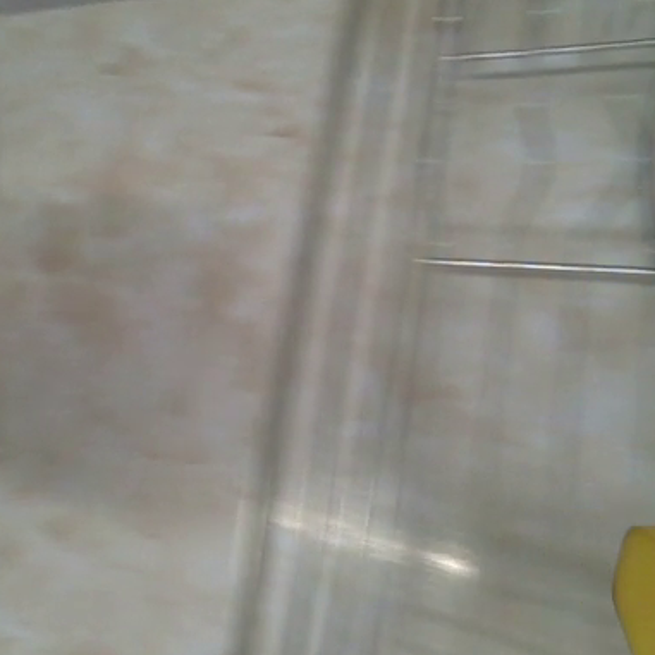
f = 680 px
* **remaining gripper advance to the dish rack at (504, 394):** 0.193 m
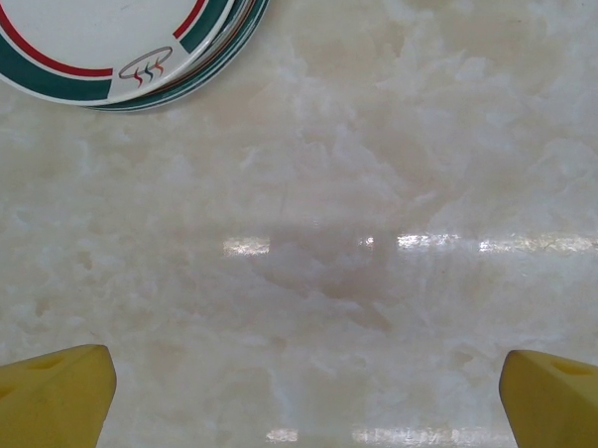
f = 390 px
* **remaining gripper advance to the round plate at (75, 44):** 0.188 m
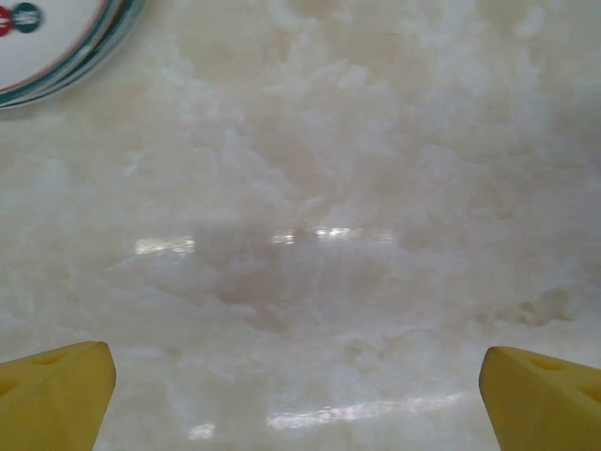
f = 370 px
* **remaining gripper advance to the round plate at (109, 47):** 0.156 m
